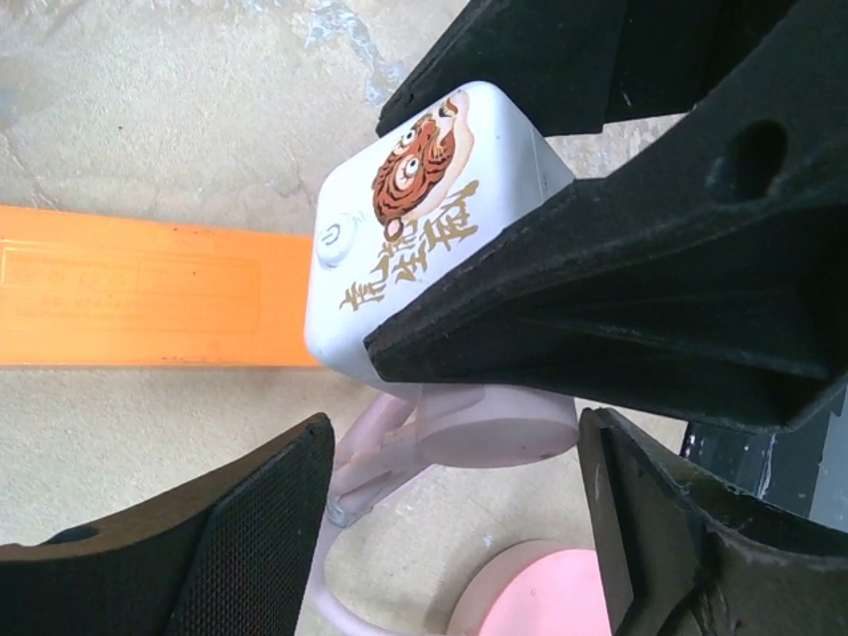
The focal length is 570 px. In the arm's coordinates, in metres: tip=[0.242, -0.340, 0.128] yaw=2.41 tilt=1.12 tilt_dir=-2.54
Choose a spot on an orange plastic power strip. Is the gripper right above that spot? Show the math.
Orange plastic power strip: pixel (53, 286)
Where the gripper would land: (465, 418)
Offset right in the image: about -0.108 m
Offset up in the image: about 0.040 m
Image right, in the arm's axes = (cos(yaw), sin(yaw)) = (cos(2.41), sin(2.41)) = (-0.744, 0.668)
Image up, in the arm's axes = (-sin(yaw), cos(yaw)) = (-0.668, -0.744)
Move = offset right * image right + offset up * image up = -0.108 * (-0.744, 0.668) + 0.040 * (-0.668, -0.744) = (0.054, -0.102) m
New position = tip + move = (0.242, -0.340) + (0.054, -0.102) = (0.296, -0.442) m
Length of the move = sqrt(0.054^2 + (-0.102)^2) = 0.115 m
Lined up (within 0.02 m)? 0.115 >= 0.02, so no
